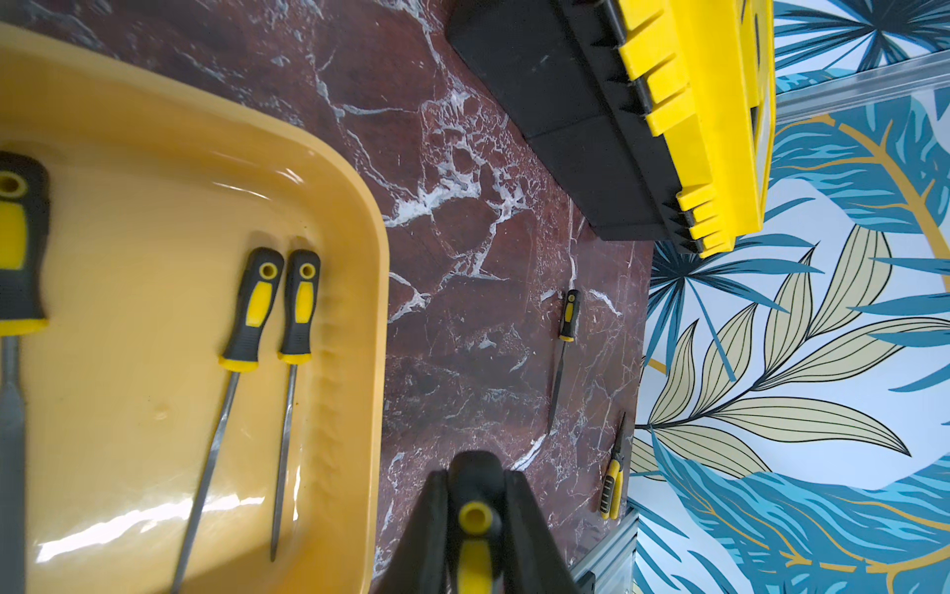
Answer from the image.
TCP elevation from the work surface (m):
0.155
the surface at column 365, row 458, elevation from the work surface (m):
0.062
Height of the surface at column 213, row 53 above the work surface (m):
0.000
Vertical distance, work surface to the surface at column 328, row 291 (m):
0.016
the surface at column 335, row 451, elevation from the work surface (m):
0.032
